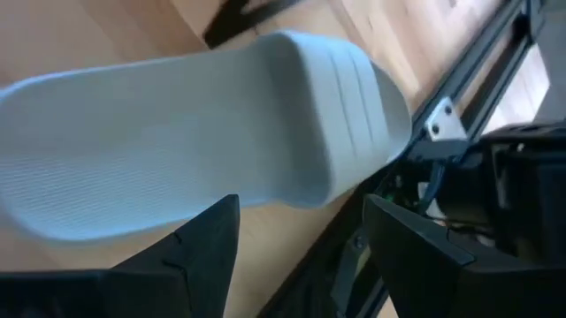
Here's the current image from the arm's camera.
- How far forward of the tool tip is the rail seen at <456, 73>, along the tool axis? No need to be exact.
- Something like 228 millimetres.
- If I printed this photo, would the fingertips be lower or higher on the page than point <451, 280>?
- The fingertips are higher in the photo.
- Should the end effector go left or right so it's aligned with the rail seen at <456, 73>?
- From what I can see, right.
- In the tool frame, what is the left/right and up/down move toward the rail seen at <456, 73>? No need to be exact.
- Move 177 millimetres right and 33 millimetres up.
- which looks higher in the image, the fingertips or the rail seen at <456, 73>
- In the image, the rail seen at <456, 73> appears higher than the fingertips.
